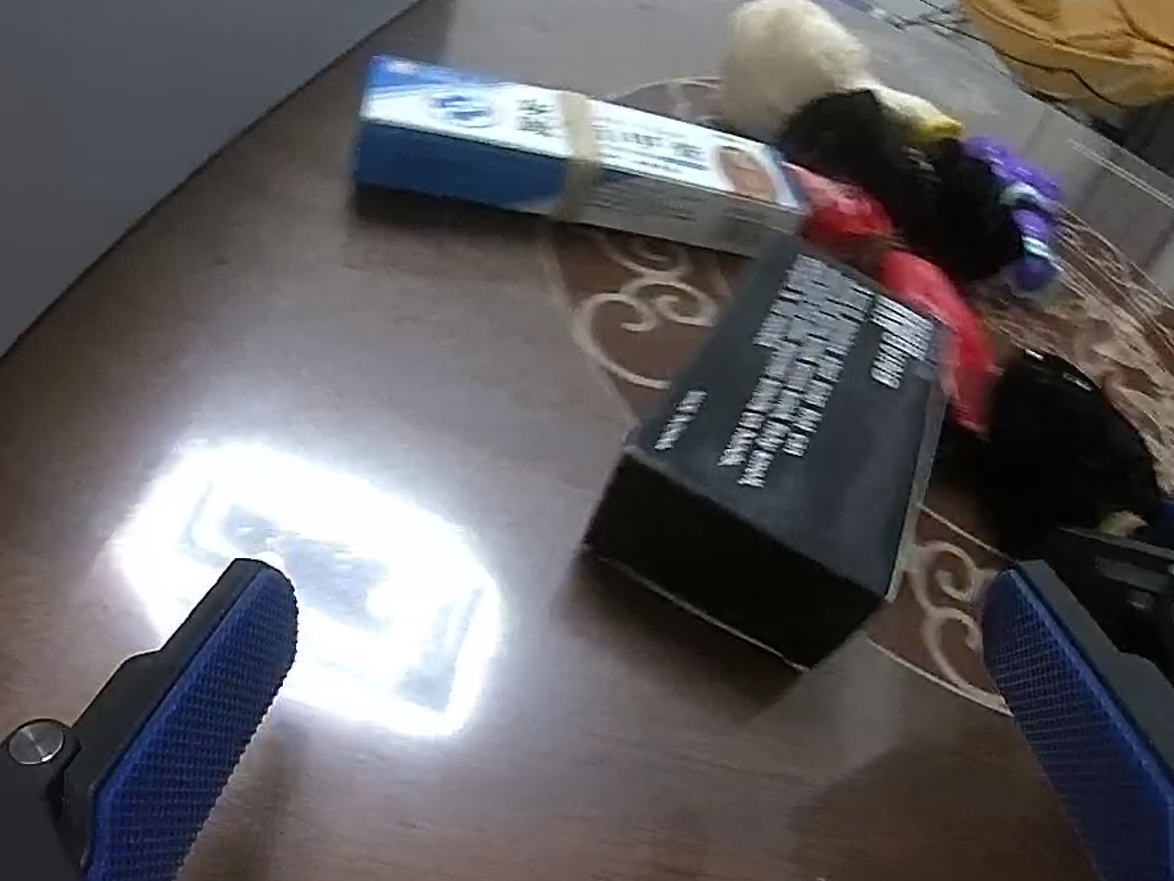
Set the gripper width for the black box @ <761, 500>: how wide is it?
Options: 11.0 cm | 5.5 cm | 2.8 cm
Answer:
5.5 cm
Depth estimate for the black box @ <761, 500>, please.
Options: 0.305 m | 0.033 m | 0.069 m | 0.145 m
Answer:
0.145 m
